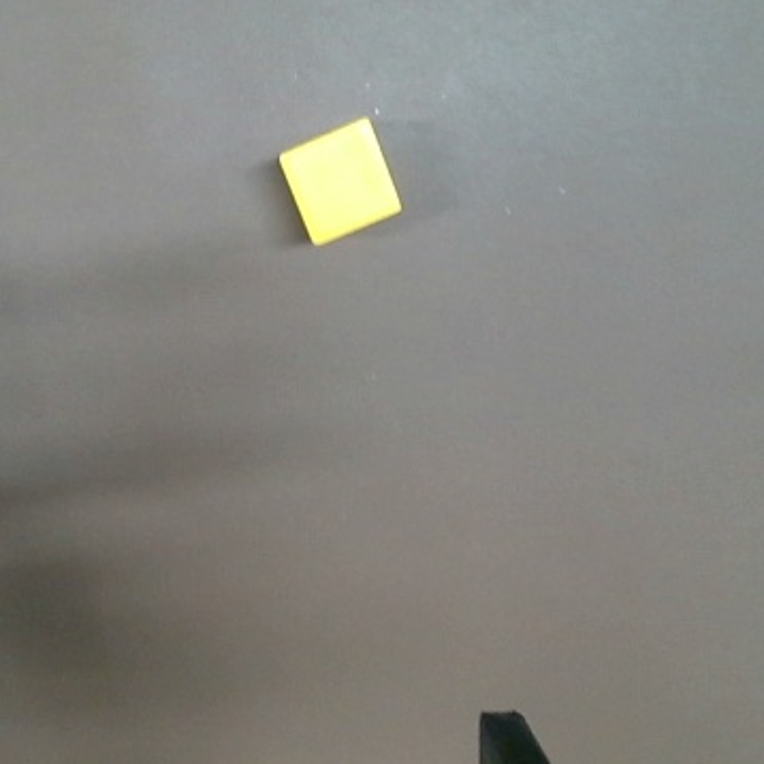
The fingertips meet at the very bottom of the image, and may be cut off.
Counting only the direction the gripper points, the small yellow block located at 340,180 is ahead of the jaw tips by 28 cm.
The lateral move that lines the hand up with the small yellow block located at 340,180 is 4 cm to the right.
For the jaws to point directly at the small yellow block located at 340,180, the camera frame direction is up.
